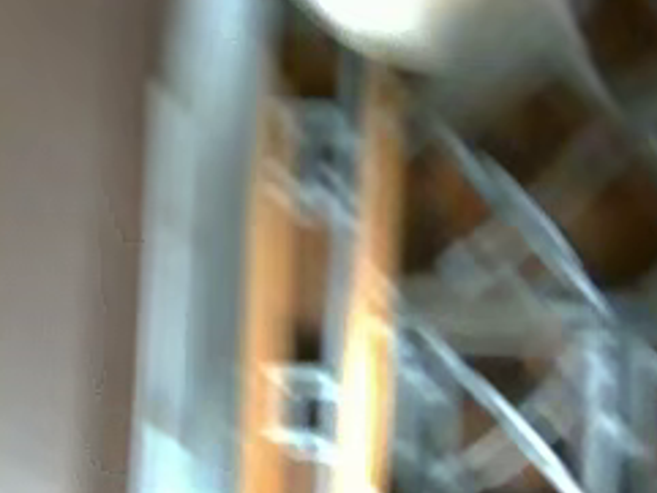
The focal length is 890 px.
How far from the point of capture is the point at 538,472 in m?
0.24

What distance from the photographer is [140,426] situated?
0.23 m

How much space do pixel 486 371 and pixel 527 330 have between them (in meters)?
0.01

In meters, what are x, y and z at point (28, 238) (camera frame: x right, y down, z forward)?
(-0.081, -0.003, 0.230)

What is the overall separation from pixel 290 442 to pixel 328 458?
1.0cm

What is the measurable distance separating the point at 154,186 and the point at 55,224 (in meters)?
0.03

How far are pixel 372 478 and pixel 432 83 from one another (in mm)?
101

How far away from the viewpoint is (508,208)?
0.24 m

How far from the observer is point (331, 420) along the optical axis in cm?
22.6

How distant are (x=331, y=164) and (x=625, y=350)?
0.284 ft

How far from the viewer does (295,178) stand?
0.23m

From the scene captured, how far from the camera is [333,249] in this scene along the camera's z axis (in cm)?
23.1

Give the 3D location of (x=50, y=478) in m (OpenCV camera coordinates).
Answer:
(-0.074, 0.062, 0.225)

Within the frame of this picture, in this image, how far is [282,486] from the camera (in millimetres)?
230

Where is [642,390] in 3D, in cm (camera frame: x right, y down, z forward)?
(7.5, 3.6, 24.3)

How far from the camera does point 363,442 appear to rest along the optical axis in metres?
0.23

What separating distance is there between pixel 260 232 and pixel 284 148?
25mm

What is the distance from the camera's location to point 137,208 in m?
0.24
